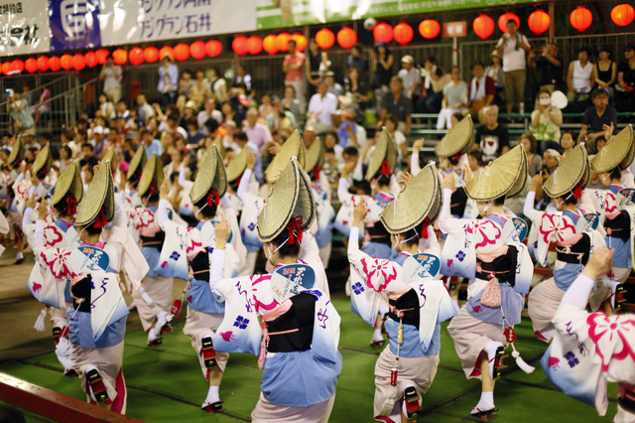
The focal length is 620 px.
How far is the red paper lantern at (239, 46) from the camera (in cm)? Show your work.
Edge pixels: (240, 34), (240, 55)
Real span ≈ 38.9 cm
Apparent span = 55 - 34 = 21 px
Depth = focal length * real span / apparent span = 620 * 38.9 / 21 = 1148.5 cm
